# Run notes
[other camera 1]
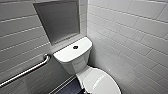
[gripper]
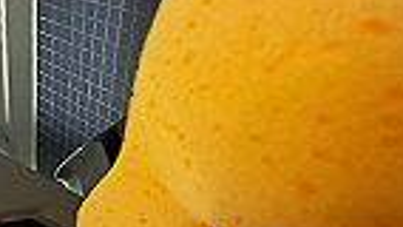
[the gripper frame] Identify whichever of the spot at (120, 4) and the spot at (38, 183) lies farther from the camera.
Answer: the spot at (120, 4)
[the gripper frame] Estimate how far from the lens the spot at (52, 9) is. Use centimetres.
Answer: 84.2 centimetres
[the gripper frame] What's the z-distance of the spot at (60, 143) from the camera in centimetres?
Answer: 99.0 centimetres
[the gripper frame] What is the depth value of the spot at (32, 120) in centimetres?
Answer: 104.1 centimetres
